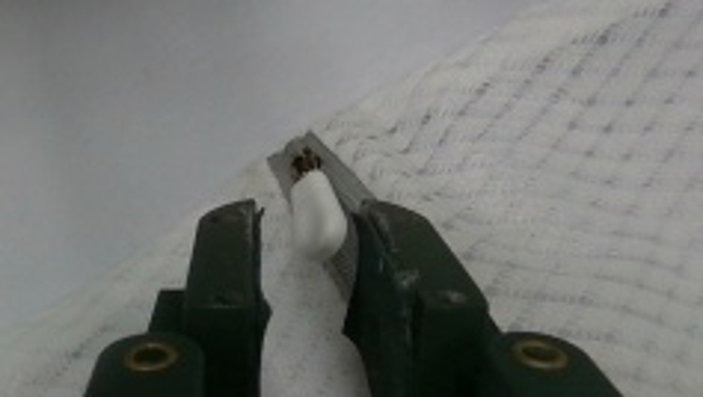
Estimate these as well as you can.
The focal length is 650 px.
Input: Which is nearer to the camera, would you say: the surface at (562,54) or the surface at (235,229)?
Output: the surface at (235,229)
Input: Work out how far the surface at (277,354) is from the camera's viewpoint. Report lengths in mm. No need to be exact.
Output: about 112 mm
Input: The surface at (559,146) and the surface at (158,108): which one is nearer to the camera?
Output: the surface at (559,146)
